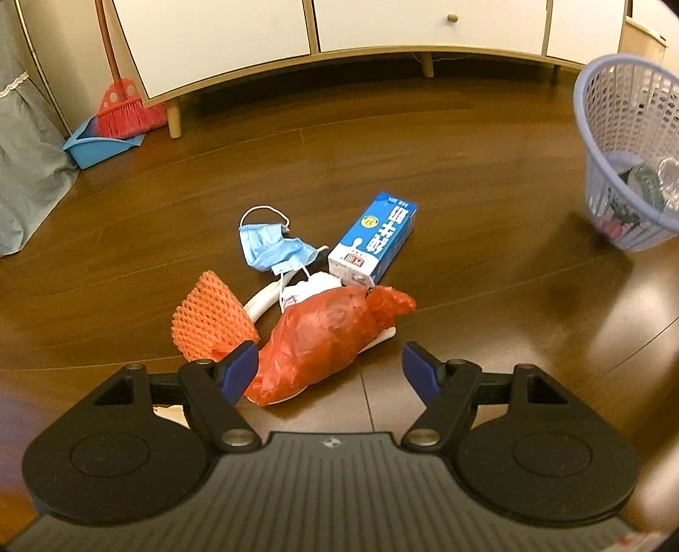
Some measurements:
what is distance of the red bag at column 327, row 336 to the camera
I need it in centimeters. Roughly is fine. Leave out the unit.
25

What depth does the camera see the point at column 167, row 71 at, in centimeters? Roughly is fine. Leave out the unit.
50

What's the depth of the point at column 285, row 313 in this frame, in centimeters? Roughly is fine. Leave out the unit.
27

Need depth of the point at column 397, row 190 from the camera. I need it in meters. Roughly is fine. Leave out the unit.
0.45

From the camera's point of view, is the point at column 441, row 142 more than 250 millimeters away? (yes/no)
Yes.

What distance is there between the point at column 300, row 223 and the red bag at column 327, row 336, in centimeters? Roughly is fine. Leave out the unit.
21

